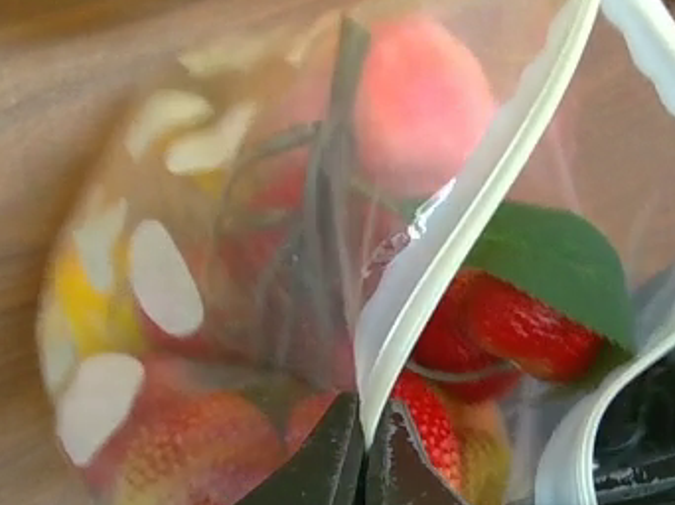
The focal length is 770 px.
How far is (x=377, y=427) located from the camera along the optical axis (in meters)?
0.13

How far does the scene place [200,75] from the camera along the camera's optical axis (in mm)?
349

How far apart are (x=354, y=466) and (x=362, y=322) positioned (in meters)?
0.04

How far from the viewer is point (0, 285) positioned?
1.049 ft

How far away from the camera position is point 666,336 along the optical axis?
0.15 metres

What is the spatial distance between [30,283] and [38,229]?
2.2 centimetres

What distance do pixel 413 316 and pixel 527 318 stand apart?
4.2cm

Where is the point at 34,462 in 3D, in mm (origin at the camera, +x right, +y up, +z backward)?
(-124, -87, -327)

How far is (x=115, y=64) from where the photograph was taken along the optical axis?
34.1cm

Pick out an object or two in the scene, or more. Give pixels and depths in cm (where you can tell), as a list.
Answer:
- zipper [452, 221]: 13.2 cm
- food [492, 322]

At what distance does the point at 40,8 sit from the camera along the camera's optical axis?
326 mm

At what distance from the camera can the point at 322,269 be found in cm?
16.1

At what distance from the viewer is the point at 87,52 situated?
13.20 inches

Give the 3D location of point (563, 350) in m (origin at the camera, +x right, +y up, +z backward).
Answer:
(0.048, -0.021, -0.159)

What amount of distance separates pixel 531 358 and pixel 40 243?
0.763ft

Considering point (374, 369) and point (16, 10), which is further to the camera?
point (16, 10)

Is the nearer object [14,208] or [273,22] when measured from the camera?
[14,208]

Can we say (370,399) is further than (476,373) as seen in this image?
No
